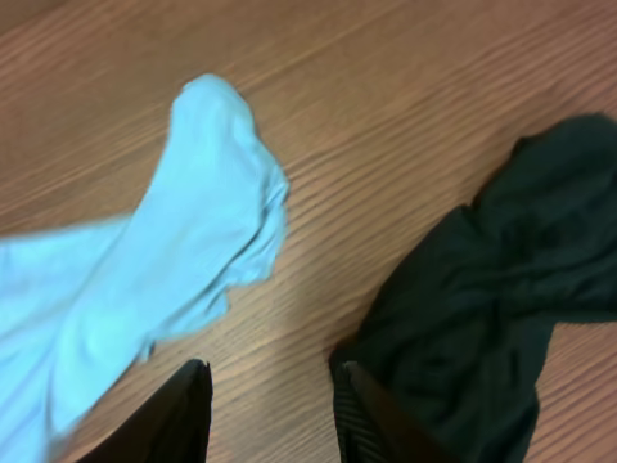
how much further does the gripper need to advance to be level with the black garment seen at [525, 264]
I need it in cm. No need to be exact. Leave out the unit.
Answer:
22
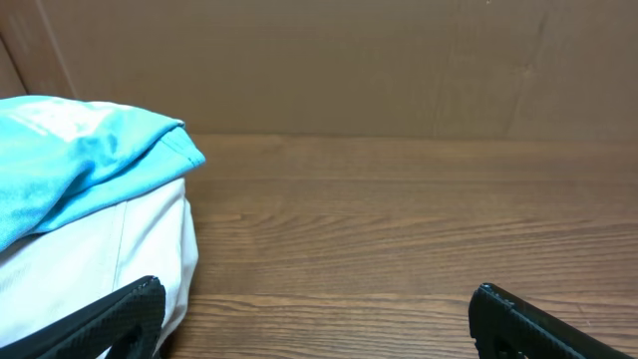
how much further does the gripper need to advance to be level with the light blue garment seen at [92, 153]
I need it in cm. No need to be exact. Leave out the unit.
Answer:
18
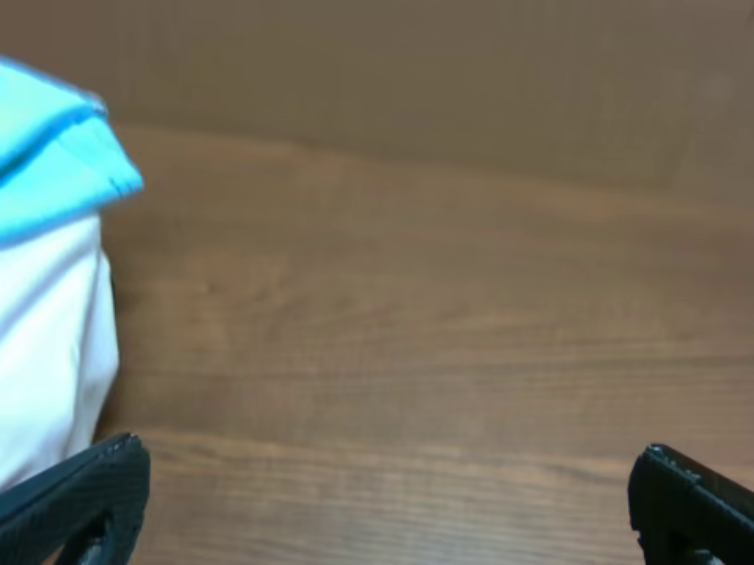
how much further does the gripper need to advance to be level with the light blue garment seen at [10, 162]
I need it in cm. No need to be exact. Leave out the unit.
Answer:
17
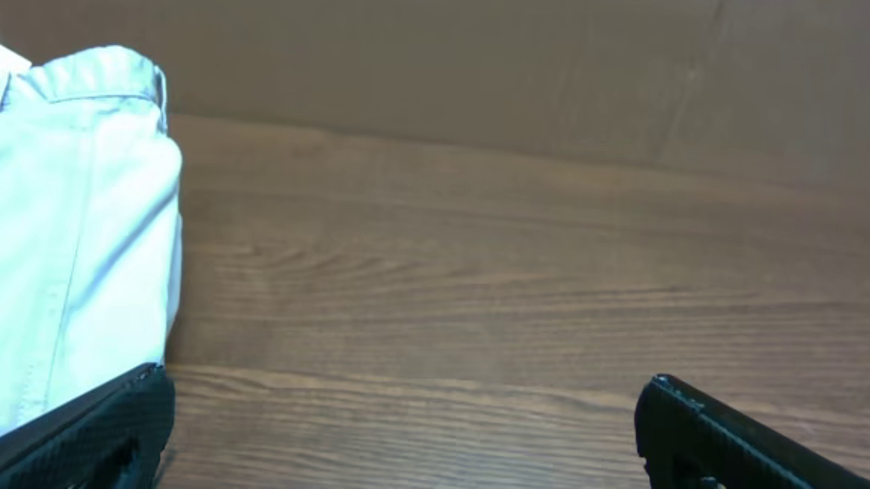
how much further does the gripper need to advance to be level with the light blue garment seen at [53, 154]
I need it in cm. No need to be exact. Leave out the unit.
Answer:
17
